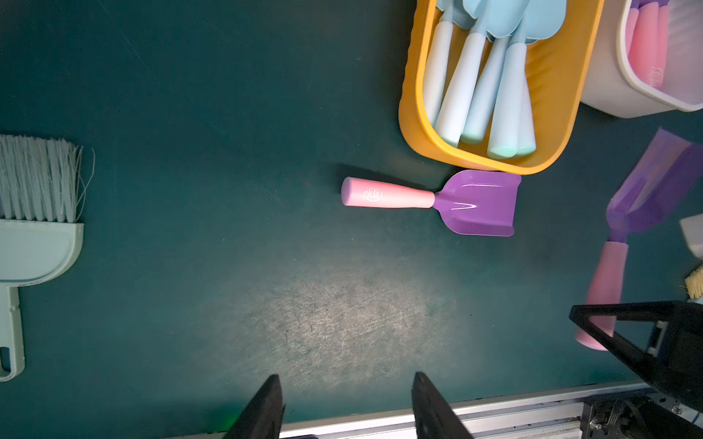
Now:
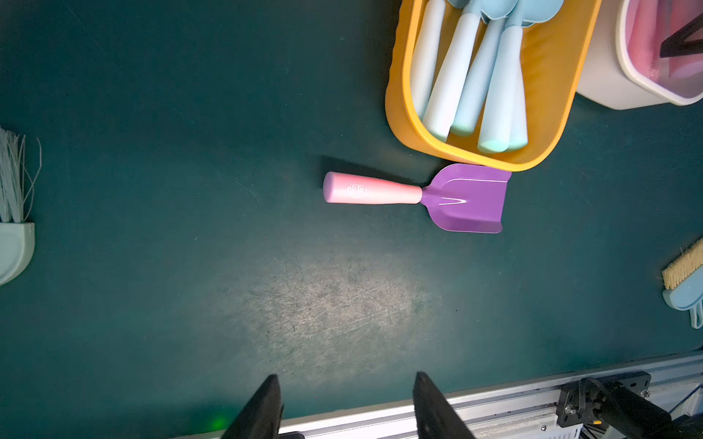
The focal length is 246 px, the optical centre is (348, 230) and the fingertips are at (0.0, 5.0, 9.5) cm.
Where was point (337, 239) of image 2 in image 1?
[354, 242]
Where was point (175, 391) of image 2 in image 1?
[197, 388]
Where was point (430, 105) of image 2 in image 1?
[441, 116]
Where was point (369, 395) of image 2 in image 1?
[384, 400]
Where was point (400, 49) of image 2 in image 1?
[412, 66]
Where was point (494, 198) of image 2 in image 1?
[505, 202]
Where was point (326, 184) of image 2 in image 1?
[344, 189]
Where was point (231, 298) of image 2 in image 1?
[253, 297]
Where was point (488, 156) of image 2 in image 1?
[498, 160]
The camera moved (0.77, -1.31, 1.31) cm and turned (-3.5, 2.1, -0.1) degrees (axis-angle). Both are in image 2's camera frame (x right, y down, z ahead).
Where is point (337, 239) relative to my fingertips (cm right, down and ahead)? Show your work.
Same point in image 1: (354, 242)
Lens distortion: small
With the camera's turn undone = (354, 242) rotated by (3.5, -2.1, 0.1) degrees = (345, 227)
Parallax in y = 227 - 239 = -12 px
Pixels from centre = 227 - 230 = -3 px
Depth = (focal length * move down - pixels from centre * move ahead) / parallax = (246 * (-1.31) - (-3) * 1.31) / (-12) = (-322.26 - (-3.93)) / (-12) = -318.33 / (-12) = 26.5 cm
Right of the camera = (x - centre x) * depth / focal length = (337 - 348) * 26.5 / 246 = -1.2 cm
Down from the camera = (y - centre y) * depth / focal length = (239 - 230) * 26.5 / 246 = 1.0 cm
From the fingertips = (right, down, depth) - fingertips = (-1.2, 1.0, 26.5) - (0.0, 5.0, 9.5) = (-1.2, -4.0, 17.0) cm
Between the fingers? no
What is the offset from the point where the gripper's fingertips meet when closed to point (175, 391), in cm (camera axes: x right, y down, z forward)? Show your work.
Same point in image 1: (197, 388)
Lens distortion: small
With the camera's turn undone = (197, 388) rotated by (3.5, -2.1, 0.1) degrees = (190, 371)
Parallax in y = 371 - 391 = -20 px
Pixels from centre = 371 - 230 = 141 px
Depth = (focal length * move down - pixels from centre * move ahead) / parallax = (246 * (-1.31) - 141 * 1.31) / (-20) = (-322.26 - 184.71) / (-20) = -506.97 / (-20) = 25.3 cm
Right of the camera: about -17.8 cm
Down from the camera: about 15.5 cm
From the fingertips = (right, down, depth) - fingertips = (-17.8, 15.5, 25.3) - (0.0, 5.0, 9.5) = (-17.8, 10.5, 15.8) cm
Between the fingers? no
